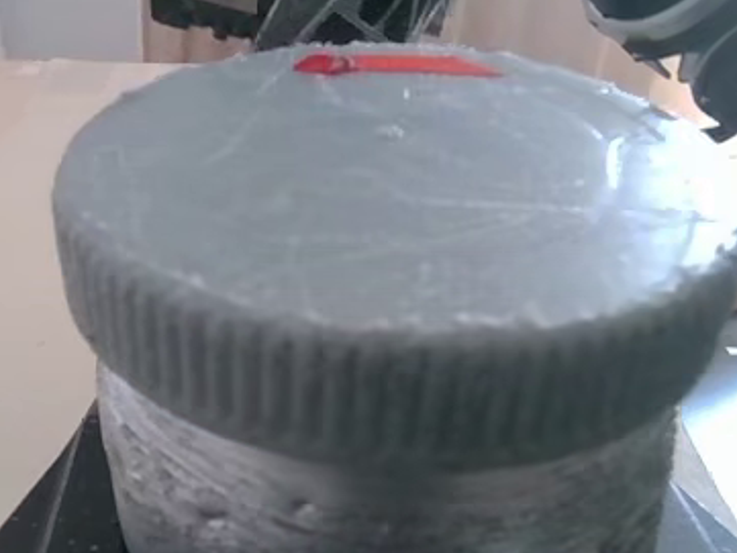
**Question:** How far does the camera sit from the spot at x=695, y=52?
**Answer:** 0.301 m

**Question:** The spot at x=558, y=80 — depth?
**Answer:** 0.073 m

**Question:** what is distance of the spot at x=525, y=82 to the camera
**Answer:** 0.072 m

**Question:** Distance, the spot at x=123, y=458 to the spot at x=695, y=52?
**Answer:** 0.291 m

**Question:** Tell me the distance between the camera and the spot at x=211, y=541.
**Answer:** 0.055 m

